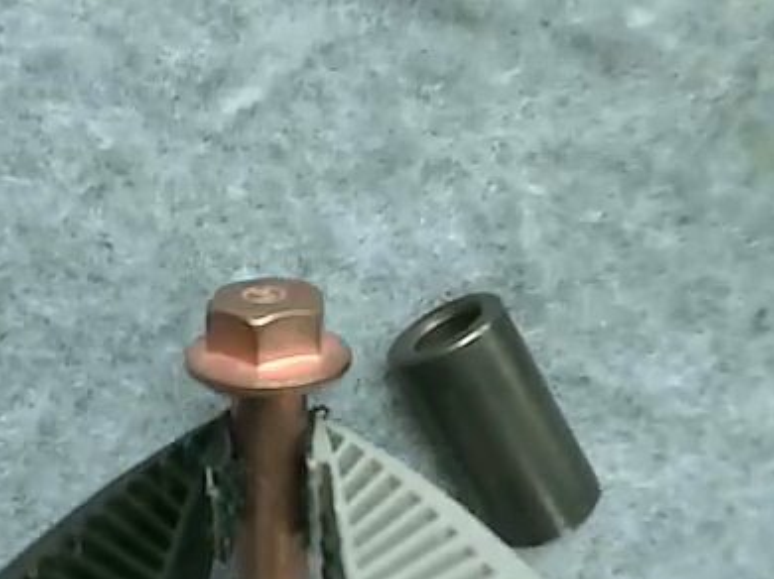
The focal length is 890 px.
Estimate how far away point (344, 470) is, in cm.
11.7
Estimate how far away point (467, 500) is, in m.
0.143
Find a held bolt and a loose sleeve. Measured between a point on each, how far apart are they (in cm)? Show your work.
Held bolt: pixel (270, 357), depth ≈ 11.2 cm
Loose sleeve: pixel (499, 415), depth ≈ 12.4 cm
Offset in the image plane ≈ 3.3 cm
Depth offset = 12.4 - 11.2 = 1.2 cm
Total distance = sqrt(offset in the image plane^2 + depth offset^2) = sqrt(3.3^2 + 1.2^2) = 3.5 cm
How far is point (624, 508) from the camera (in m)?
0.145
